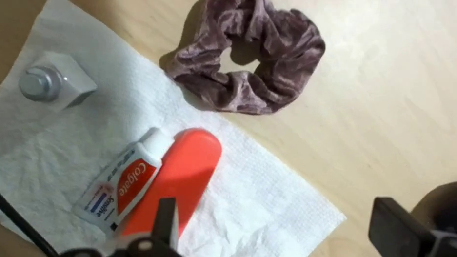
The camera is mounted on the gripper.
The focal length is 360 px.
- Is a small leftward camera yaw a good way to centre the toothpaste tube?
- Yes
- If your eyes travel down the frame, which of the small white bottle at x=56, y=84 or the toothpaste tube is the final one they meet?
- The toothpaste tube
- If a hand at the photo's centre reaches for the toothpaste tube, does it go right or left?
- Left
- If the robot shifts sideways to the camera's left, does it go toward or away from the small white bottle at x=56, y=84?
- Toward
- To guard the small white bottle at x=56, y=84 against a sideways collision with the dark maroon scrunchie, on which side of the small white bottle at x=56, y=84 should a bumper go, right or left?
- Right
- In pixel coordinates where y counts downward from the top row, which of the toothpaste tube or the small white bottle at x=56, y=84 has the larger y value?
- The toothpaste tube
